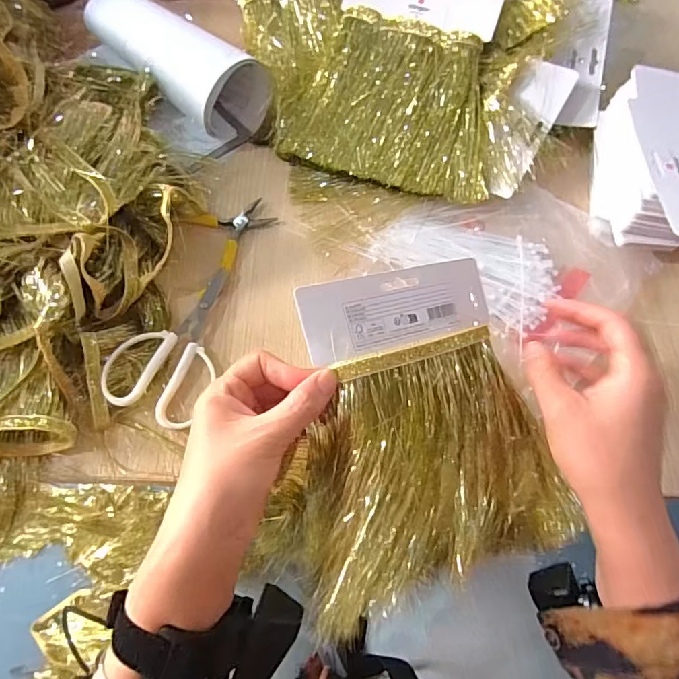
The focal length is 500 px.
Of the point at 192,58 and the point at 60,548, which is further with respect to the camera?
the point at 60,548

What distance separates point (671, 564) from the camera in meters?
0.297

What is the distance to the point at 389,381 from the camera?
32.6 centimetres

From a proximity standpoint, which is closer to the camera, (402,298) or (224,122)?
(402,298)

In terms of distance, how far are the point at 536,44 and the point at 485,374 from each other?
39.0cm

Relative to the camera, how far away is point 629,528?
0.959 feet

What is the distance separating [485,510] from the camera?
357 millimetres

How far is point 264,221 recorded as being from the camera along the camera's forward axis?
48.2 cm

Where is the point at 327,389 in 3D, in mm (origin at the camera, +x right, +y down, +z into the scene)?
(-8, 32, 312)

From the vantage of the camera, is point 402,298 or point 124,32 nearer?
point 402,298

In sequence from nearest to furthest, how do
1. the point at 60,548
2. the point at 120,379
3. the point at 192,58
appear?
the point at 120,379, the point at 192,58, the point at 60,548

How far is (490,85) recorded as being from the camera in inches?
20.03

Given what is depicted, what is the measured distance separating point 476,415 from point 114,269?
31.9 centimetres

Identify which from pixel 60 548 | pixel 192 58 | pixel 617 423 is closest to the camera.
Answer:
pixel 617 423

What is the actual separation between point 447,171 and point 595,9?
0.269 metres

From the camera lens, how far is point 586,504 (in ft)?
1.010

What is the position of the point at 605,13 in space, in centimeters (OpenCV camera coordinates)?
(29.0, -35.5, 54.4)

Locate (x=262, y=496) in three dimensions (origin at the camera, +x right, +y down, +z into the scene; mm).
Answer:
(-46, 93, 294)

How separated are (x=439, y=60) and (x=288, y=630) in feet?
1.710

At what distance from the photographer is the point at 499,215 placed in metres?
0.491

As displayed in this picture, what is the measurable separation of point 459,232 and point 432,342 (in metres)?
0.183

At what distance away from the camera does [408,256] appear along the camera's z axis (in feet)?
1.536

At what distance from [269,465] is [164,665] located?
0.117 metres
